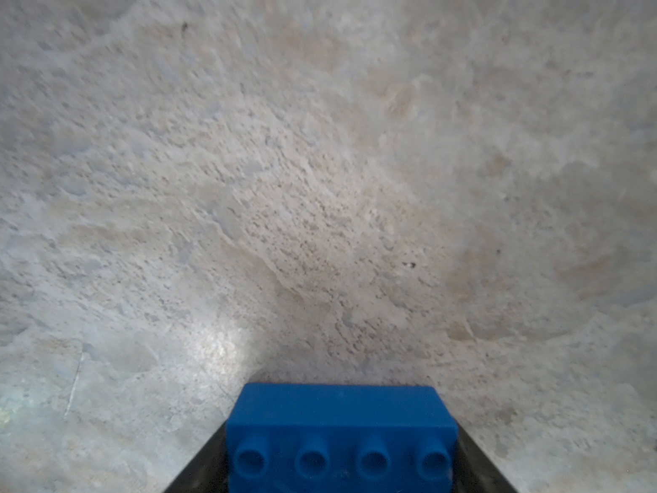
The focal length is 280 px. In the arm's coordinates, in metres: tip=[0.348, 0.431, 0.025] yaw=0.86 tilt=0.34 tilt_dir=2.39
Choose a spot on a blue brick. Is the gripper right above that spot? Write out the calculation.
Blue brick: at (323, 445)
Spot straight below the gripper: (337, 428)
Gap right in the image ≈ -0.004 m
Gap up in the image ≈ 0.008 m, ignoring height (the point only appears below the landing spot because of the viewpoint)
Image right, in the arm's axes = (cos(yaw), sin(yaw)) = (cos(0.86), sin(0.86)) = (0.652, 0.758)
Image up, in the arm's axes = (-sin(yaw), cos(yaw)) = (-0.758, 0.652)
Move = gap right · image right + gap up · image up = -0.004 · (0.652, 0.758) + 0.008 · (-0.758, 0.652) = (-0.009, 0.002) m
Goal = tip + move = (0.348, 0.431) + (-0.009, 0.002) = (0.339, 0.433) m
Length of the move = √((-0.009)² + 0.002²) = 0.009 m
Lined up (within 0.02 m)? 0.009 < 0.02, so yes
